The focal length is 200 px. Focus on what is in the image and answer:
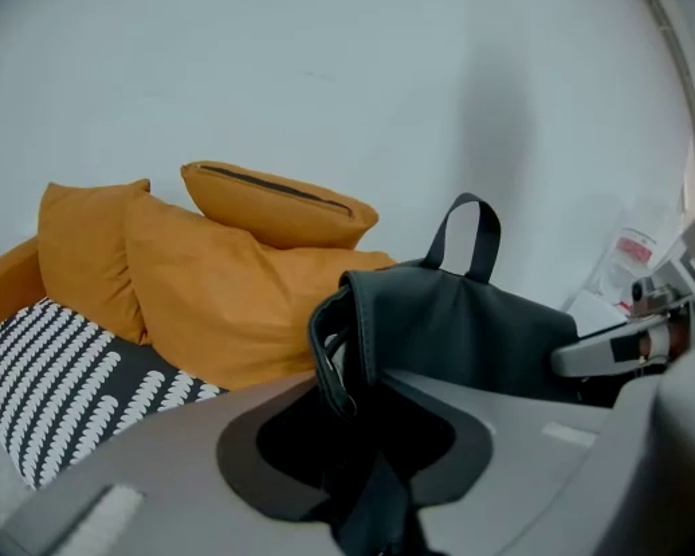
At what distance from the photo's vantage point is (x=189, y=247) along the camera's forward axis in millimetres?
301

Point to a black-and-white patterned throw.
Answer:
(50,376)

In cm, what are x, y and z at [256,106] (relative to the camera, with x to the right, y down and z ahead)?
(-20.7, -38.0, 35.2)

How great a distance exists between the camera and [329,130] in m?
0.39

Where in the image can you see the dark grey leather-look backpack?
(466,322)

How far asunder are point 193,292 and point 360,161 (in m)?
0.42

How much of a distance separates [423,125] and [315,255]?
1.271 feet

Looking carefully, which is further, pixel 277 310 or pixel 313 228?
pixel 313 228

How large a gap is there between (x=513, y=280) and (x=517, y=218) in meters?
0.23

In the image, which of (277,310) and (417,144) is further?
(417,144)

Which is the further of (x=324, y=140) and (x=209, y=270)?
(x=324, y=140)

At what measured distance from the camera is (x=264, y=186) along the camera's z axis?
322 millimetres

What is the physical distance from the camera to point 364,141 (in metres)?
0.40

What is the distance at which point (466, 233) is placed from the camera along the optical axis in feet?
1.65

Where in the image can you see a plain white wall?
[332,54]

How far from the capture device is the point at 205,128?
36.2 cm

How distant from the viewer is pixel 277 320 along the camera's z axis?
294 millimetres

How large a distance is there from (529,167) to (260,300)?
74.3 cm

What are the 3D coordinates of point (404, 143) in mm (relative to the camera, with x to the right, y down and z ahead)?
(128, -309, 401)

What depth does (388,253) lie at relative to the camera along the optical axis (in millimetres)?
532
